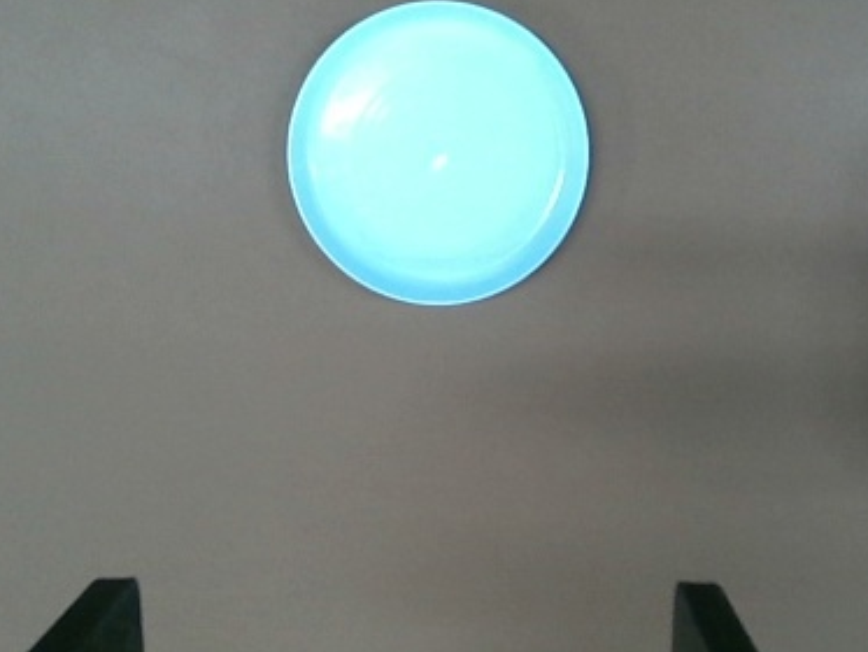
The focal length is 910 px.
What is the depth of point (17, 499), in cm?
60.9
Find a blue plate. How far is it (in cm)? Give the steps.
Location: (438, 154)
Endpoints: (438, 1), (438, 303)
Size in the image = 303 - 1 = 302 px
Physical size: about 18.6 cm
Depth = focal length * physical size / size in the image = 910 * 18.6 / 302 = 56.0 cm
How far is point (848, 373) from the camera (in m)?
0.598
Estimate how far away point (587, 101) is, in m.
0.570
